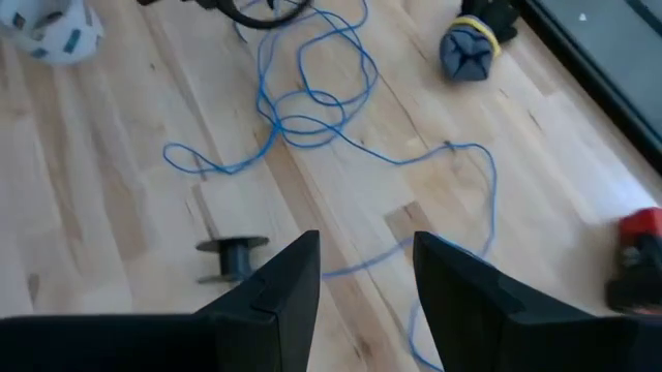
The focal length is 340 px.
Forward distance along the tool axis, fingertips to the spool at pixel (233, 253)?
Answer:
Approx. 15.9 cm
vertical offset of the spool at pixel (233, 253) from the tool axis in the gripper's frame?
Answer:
10.3 cm down
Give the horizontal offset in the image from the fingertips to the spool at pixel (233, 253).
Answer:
10.3 cm to the left
